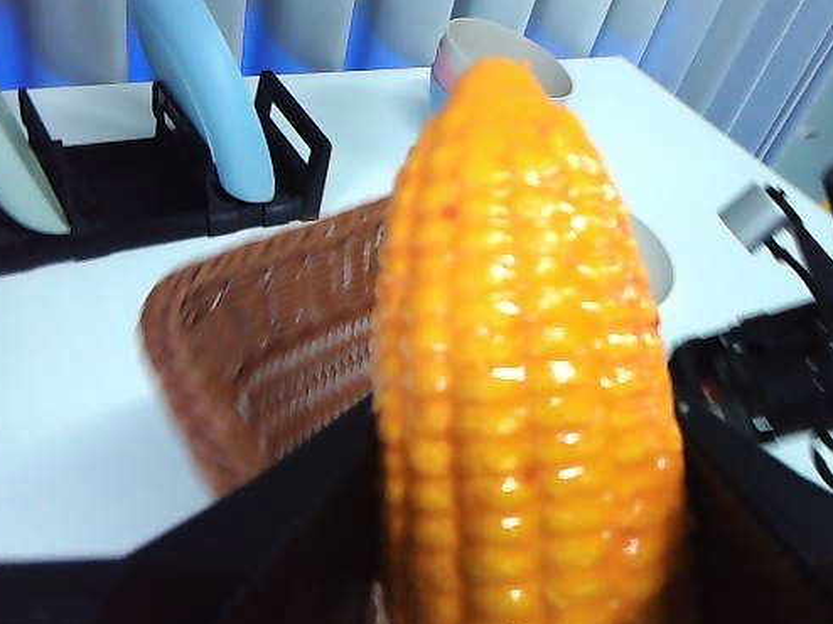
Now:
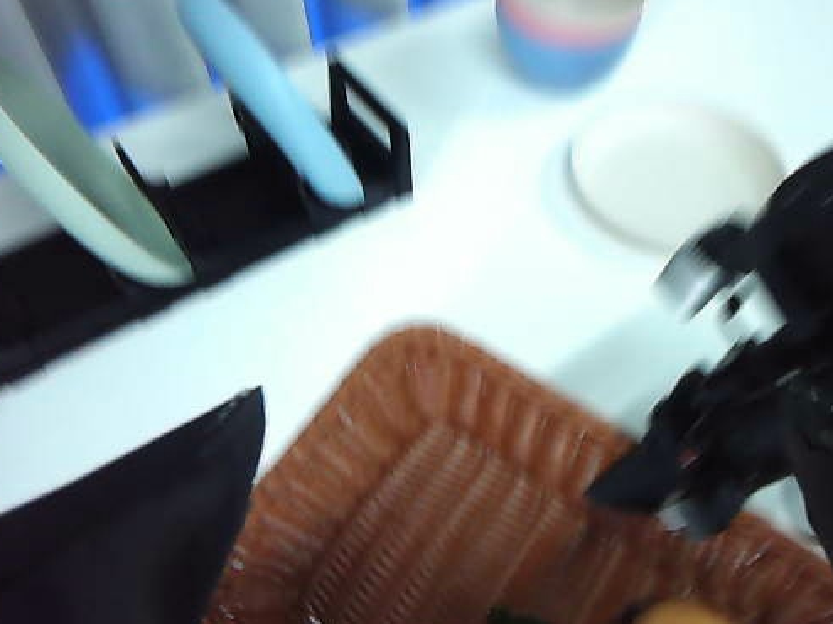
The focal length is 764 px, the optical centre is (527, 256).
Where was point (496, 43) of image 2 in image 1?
[425, 107]
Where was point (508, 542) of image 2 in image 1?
hidden
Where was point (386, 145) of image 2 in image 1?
[304, 159]
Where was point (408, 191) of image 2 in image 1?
[315, 210]
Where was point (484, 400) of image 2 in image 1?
hidden
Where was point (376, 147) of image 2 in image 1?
[294, 159]
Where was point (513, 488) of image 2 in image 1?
hidden
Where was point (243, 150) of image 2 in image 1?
[152, 134]
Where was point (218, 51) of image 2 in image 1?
[168, 12]
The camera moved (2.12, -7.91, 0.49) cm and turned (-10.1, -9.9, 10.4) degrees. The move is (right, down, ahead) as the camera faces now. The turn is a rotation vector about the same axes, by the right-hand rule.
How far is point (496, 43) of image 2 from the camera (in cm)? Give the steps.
Same point in image 1: (425, 107)
Lens distortion: small
Without the rotation = (425, 107) rotated by (10.1, 9.9, -10.4) degrees = (517, -26)
Disparity in y = -26 − 43 = -69 px
Pixels from centre = -26 − 256 = -282 px
Depth = (focal length × move down − pixels from centre × move ahead) / disparity = (764 × (-7.91) − (-282) × 0.49) / (-69) = (-6043.24 − (-138.18)) / (-69) = -5905.06 / (-69) = 85.6 cm
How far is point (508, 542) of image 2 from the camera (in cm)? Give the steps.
Same point in image 1: hidden, so can't triangulate
Depth by eye ≈ 47.8 cm
